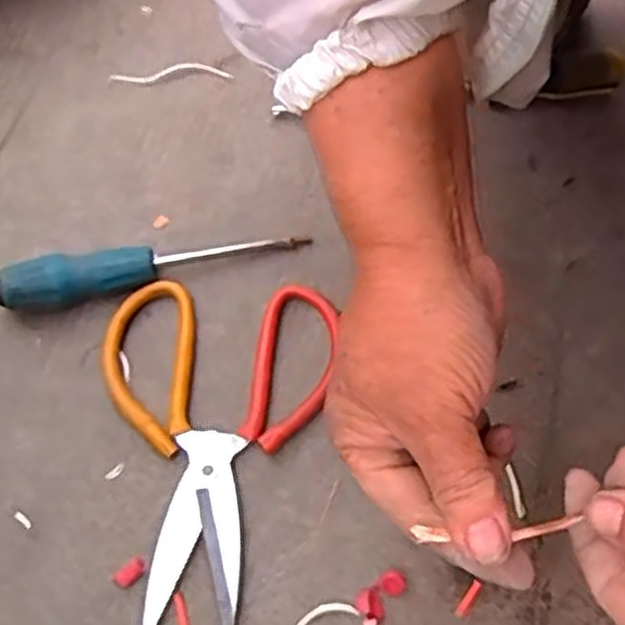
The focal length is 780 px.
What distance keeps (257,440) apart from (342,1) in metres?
0.261

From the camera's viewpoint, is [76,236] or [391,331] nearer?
[391,331]

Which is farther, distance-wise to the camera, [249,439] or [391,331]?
[249,439]

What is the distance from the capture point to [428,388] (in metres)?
0.274

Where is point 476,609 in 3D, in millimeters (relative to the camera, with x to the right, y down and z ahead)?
(86, 154, 416)

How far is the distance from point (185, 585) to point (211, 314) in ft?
0.507

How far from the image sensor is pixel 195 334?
18.95 inches

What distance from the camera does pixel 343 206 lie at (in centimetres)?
29.2

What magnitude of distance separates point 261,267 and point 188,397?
0.309ft

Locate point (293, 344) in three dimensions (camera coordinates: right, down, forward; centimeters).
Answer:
(-1.1, 1.9, 48.2)

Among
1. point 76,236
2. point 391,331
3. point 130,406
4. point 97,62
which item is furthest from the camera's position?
point 97,62

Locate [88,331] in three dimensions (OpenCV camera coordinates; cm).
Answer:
(-13.7, 1.1, 49.5)

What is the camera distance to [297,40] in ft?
0.927

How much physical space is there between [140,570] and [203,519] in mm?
41

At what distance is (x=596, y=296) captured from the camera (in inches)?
19.41

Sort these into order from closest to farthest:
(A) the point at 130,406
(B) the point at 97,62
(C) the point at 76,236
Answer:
(A) the point at 130,406, (C) the point at 76,236, (B) the point at 97,62

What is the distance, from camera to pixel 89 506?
17.70 inches

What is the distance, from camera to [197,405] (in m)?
0.464

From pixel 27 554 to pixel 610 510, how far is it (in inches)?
12.25

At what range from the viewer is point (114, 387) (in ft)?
1.535

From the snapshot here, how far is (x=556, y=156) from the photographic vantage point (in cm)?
52.8

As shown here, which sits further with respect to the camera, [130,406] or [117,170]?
[117,170]

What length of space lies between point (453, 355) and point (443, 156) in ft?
0.253
